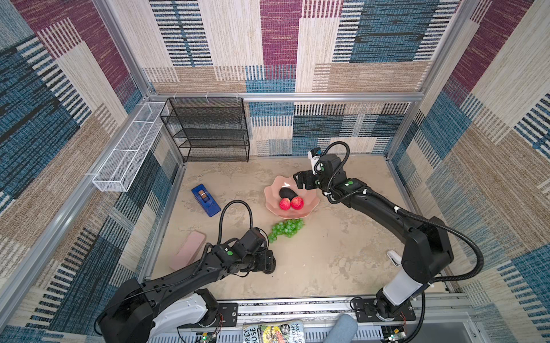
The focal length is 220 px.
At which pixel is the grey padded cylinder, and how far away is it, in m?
(344, 328), 0.696 m
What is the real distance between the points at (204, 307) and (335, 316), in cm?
44.4
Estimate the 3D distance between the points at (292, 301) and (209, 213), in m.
0.504
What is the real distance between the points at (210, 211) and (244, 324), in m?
0.460
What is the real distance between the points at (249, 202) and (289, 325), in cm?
53.0
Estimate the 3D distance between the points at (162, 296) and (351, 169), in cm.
103.2
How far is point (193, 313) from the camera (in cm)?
60.0
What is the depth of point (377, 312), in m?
0.742
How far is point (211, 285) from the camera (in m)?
0.814
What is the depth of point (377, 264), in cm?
85.8
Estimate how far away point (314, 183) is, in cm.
76.5
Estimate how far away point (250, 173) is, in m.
1.170
